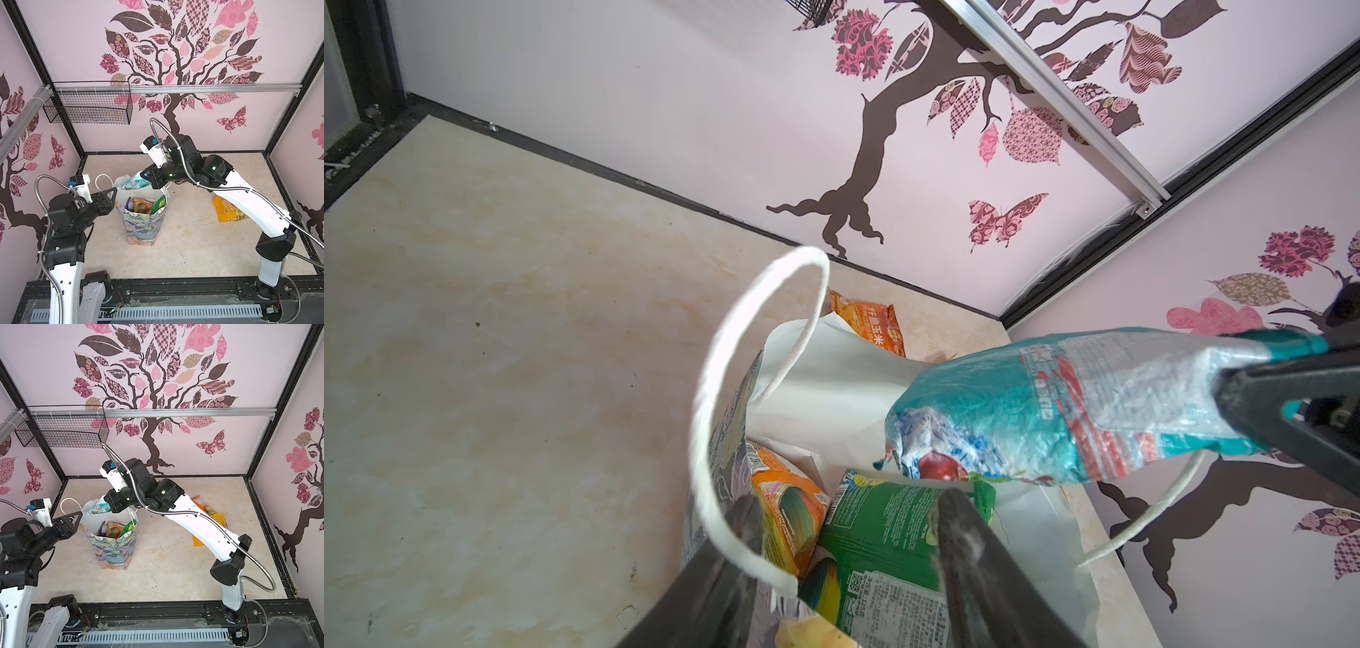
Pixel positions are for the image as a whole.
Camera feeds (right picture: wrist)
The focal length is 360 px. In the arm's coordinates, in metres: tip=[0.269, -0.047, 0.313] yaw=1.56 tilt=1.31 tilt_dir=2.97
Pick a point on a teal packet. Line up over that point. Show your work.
Teal packet: pixel (1053, 410)
Going straight down, the gripper lands at: (642, 645)
Offset right in the image ≈ 0.069 m
Offset up in the image ≈ 0.035 m
Image right, in the arm's axes = (cos(yaw), sin(yaw)) = (cos(1.56), sin(1.56)) = (0.011, 1.000)
Image up, in the arm's axes = (-sin(yaw), cos(yaw)) = (-1.000, 0.011)
Move = offset right · image right + offset up · image up = 0.069 · (0.011, 1.000) + 0.035 · (-1.000, 0.011) = (-0.034, 0.069) m
New position = tip + move = (0.269, -0.047) + (-0.034, 0.069) = (0.235, 0.022) m
Length of the move = √((-0.034)² + 0.069²) = 0.077 m
Lined up to begin with (within 0.02 m)? 0.077 ≥ 0.02, so no
